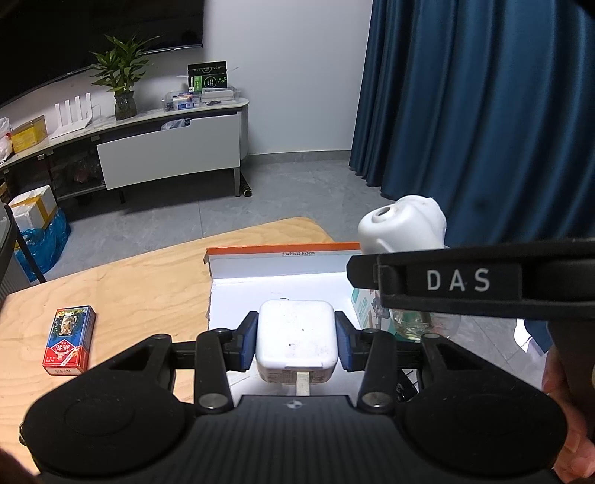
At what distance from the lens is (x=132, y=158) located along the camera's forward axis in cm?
88.2

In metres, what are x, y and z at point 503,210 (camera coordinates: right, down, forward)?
(0.743, -0.160, 0.787)

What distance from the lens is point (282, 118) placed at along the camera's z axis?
55.65 inches

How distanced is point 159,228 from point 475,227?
1266 mm

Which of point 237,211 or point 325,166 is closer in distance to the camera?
point 237,211

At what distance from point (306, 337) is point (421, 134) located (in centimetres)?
127.1

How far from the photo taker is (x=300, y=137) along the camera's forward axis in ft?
5.015

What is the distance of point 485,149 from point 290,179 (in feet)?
3.180

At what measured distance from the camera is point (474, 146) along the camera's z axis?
83.0 centimetres

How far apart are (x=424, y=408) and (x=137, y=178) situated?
116.2 cm

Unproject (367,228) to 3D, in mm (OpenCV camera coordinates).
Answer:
(37, -14, 142)

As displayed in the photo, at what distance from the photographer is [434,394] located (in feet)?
0.188

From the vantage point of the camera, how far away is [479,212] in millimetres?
890

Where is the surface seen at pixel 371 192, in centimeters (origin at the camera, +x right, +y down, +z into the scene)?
(39.3, -33.0, 140.2)

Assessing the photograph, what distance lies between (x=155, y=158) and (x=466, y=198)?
1.201m

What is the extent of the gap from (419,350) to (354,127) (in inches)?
68.38

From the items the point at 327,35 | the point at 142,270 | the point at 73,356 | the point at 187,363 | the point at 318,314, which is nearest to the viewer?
the point at 187,363

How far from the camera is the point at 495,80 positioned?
24.48 inches

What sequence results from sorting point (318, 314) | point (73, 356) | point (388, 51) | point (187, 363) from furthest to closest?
point (388, 51), point (73, 356), point (318, 314), point (187, 363)

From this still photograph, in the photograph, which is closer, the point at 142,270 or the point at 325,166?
the point at 142,270

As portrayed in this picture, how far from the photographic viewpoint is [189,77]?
1.036 meters

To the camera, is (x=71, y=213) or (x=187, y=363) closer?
(x=187, y=363)

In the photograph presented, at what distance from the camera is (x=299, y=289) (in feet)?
1.069
